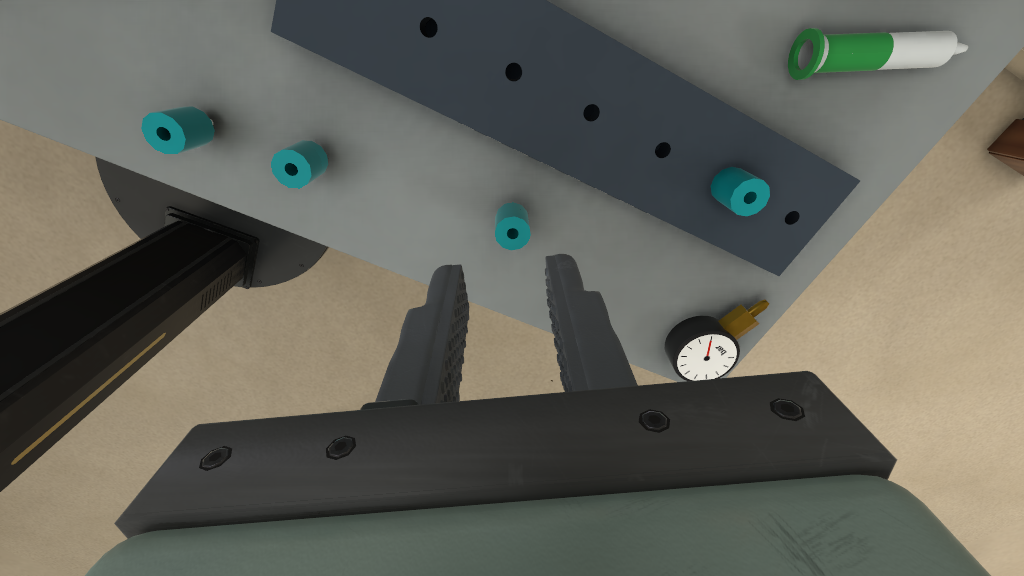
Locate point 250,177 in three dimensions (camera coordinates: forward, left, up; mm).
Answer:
(234, 140, 59)

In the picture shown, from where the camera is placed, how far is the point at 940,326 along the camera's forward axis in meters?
1.27

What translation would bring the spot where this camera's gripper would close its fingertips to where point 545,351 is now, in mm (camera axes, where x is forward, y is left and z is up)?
(1124, -101, -189)

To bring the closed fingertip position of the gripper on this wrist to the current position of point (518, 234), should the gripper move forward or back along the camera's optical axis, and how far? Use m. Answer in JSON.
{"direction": "forward", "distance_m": 0.053}

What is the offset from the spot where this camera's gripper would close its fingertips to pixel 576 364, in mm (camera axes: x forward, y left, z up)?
(-60, -17, -20)

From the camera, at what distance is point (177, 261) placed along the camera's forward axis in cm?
71.6

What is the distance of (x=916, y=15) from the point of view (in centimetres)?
20.4

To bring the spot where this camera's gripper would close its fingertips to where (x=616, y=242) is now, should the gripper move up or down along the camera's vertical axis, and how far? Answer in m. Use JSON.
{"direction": "up", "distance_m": 0.025}

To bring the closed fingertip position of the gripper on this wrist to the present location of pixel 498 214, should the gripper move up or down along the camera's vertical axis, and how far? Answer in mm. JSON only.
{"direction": "up", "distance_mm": 36}

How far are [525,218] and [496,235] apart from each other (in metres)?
0.02

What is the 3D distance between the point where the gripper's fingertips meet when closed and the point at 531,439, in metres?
0.10

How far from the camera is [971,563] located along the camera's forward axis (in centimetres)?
4.7

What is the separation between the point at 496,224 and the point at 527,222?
16 mm

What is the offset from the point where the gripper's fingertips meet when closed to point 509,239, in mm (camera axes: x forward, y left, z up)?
(54, -1, 22)

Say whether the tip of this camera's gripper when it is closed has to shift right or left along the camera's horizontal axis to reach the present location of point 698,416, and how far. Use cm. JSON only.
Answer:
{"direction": "right", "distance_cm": 3.2}

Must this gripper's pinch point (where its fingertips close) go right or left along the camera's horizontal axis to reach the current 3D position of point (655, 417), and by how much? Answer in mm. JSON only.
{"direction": "right", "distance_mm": 25}

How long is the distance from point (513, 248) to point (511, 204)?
25 millimetres

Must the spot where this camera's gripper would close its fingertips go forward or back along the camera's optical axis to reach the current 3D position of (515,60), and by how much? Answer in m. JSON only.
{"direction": "forward", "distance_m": 0.028}

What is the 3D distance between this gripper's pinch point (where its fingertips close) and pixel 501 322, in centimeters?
107.7

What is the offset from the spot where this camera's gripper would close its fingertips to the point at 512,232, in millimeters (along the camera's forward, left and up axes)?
(62, -2, 27)
